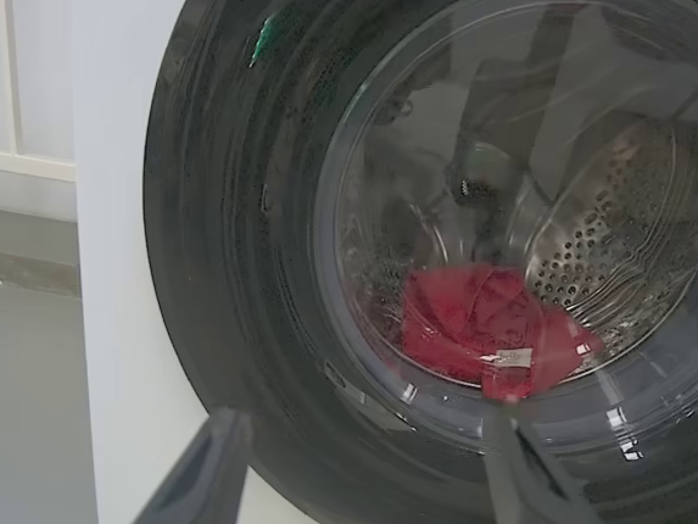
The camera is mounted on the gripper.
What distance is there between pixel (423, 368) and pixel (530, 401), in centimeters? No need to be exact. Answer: approx. 9 cm
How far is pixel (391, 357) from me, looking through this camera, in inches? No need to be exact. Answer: approx. 17 in
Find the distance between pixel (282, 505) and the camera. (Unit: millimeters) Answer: approx. 431 mm
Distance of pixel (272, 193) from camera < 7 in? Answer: no
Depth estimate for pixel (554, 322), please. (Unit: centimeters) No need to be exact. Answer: approx. 46 cm
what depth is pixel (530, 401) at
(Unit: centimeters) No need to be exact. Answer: approx. 44 cm
